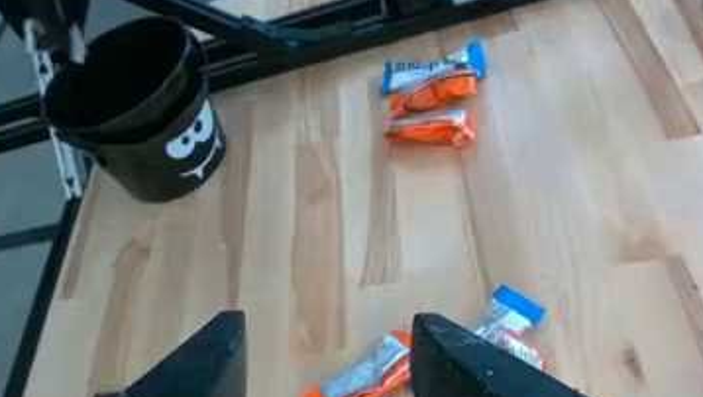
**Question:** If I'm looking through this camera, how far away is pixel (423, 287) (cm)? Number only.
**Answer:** 45

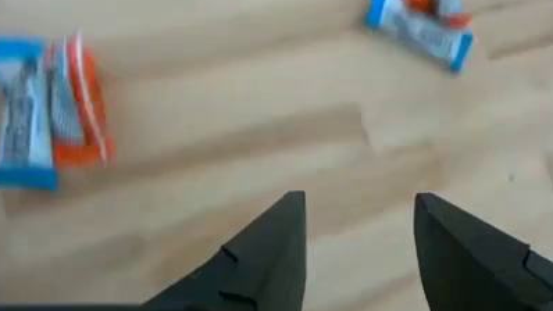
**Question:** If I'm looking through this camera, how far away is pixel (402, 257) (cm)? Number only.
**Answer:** 31

